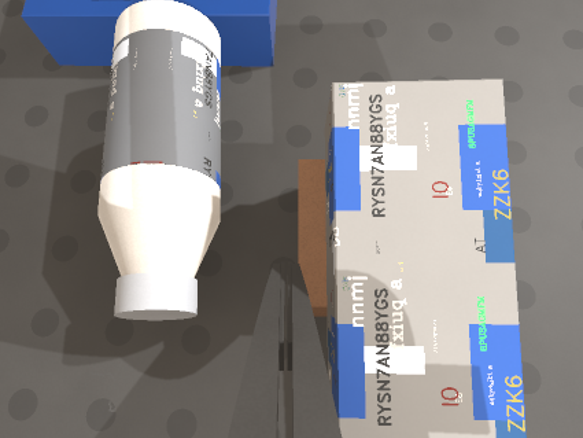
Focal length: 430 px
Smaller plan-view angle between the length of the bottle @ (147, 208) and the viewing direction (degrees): 0
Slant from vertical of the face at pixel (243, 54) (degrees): 0
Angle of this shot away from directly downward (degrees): 20
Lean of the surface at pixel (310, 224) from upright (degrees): 90
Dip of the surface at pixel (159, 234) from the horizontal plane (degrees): 29
